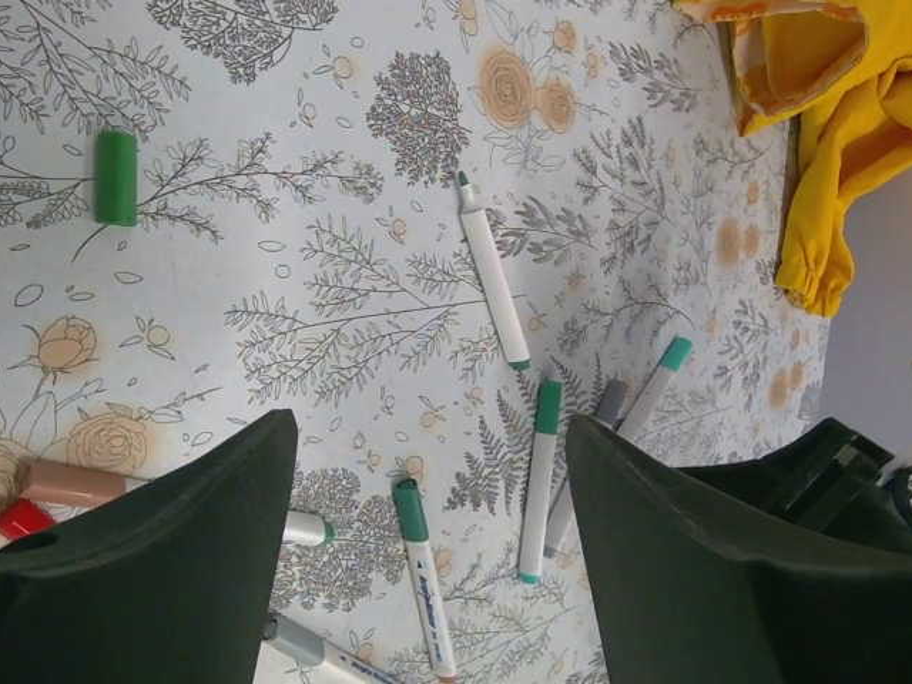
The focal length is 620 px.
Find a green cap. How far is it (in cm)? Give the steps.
Location: (552, 388)
Endpoints: (546, 432), (552, 381)
Size in pixels = √((552 − 546)² + (432 − 381)²) = 51 px
Physical size ≈ 3.0 cm
Distance from the camera = focal length × physical size ÷ size in pixels = 620 × 3.0 ÷ 51 = 36.5 cm
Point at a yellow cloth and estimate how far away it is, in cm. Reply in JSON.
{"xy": [904, 74], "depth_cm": 51.0}
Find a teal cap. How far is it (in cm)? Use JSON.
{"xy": [677, 352], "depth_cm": 44.4}
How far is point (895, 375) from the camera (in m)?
0.653
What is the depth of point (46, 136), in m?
0.197
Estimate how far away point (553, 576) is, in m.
0.396
